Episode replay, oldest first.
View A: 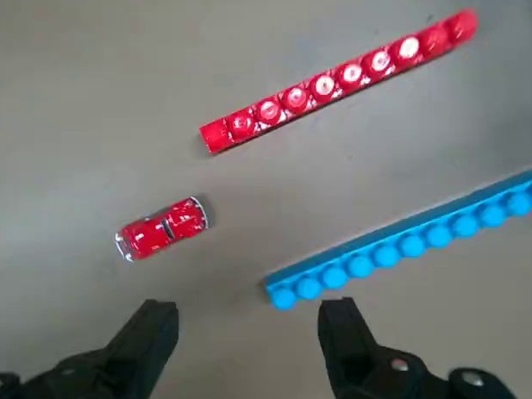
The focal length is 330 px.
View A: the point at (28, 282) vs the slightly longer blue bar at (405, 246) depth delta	6.8 cm
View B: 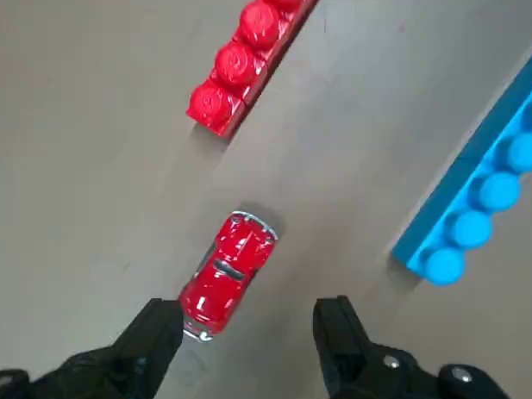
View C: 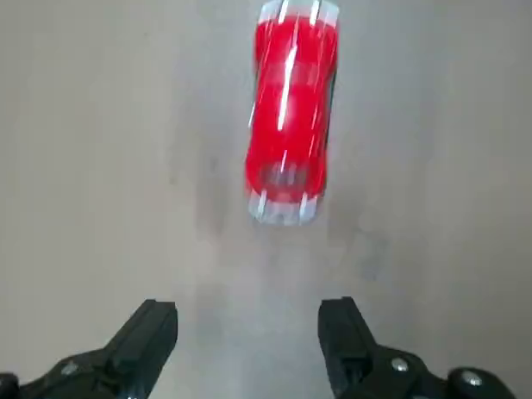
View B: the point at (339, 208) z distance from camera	28.3 cm
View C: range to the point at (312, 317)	21.5 cm
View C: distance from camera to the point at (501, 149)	19.1 cm
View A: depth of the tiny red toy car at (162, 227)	39.0 cm
